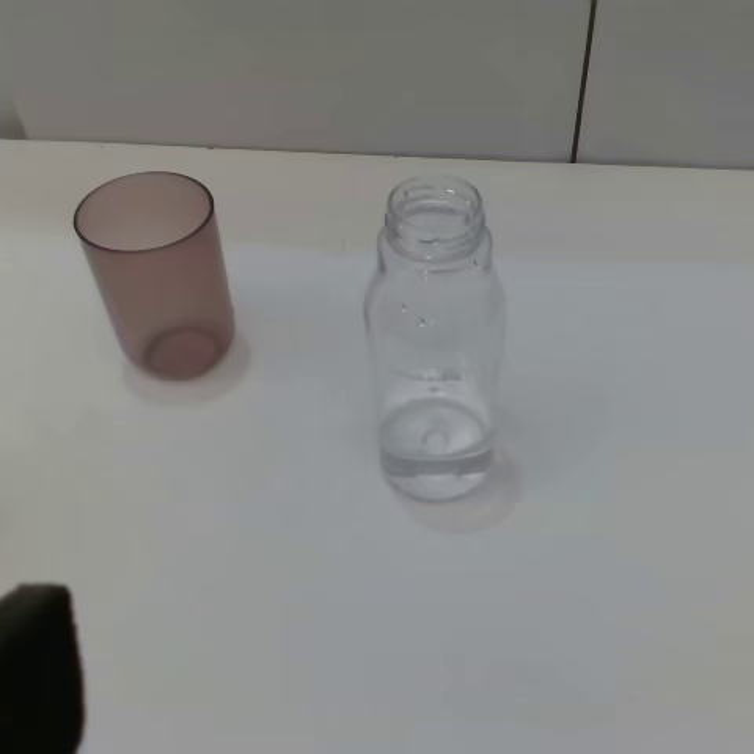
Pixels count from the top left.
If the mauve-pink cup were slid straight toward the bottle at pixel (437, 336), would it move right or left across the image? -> right
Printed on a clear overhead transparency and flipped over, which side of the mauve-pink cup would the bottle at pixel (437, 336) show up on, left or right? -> left
